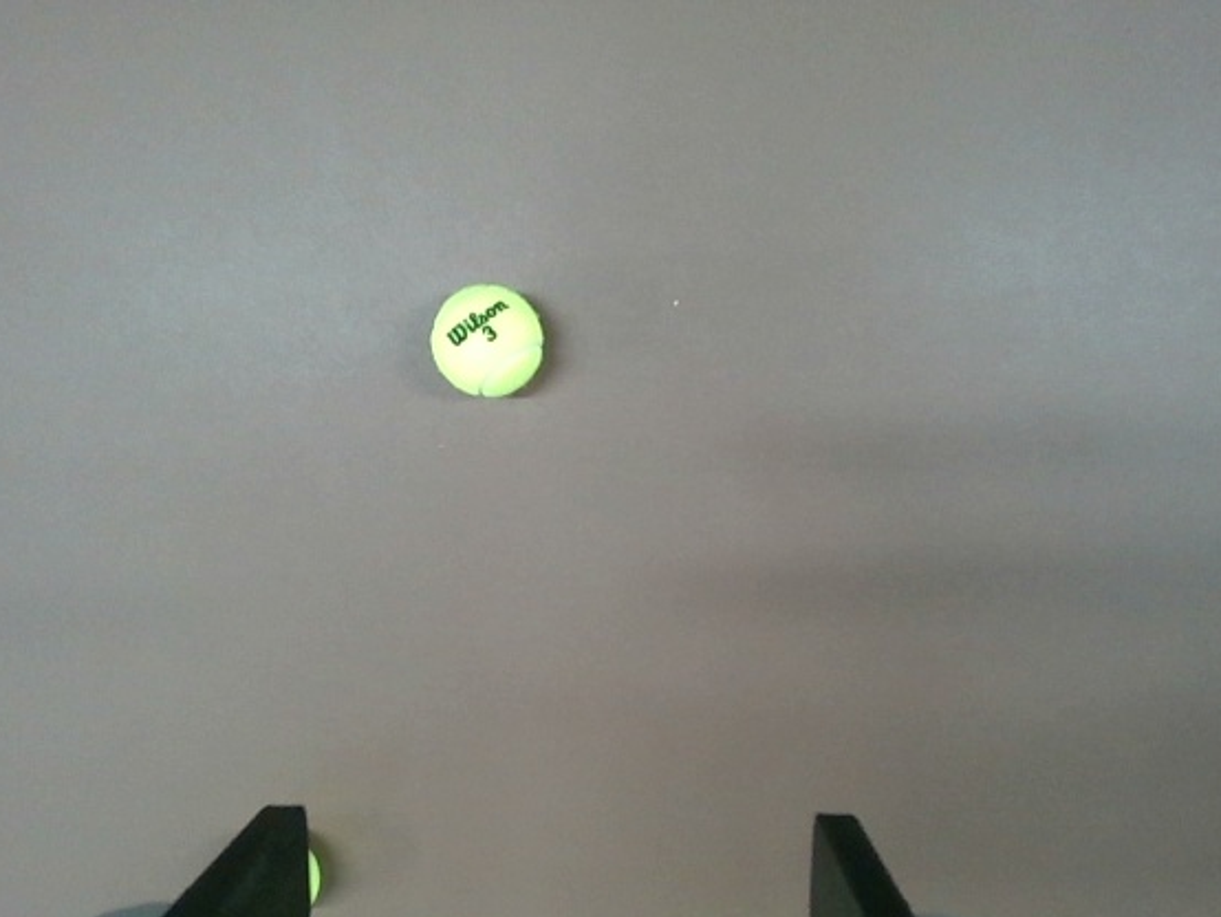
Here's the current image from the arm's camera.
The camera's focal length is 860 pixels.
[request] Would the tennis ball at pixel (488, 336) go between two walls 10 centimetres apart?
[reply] yep
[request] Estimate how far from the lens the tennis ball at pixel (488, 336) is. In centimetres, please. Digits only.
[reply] 50.5
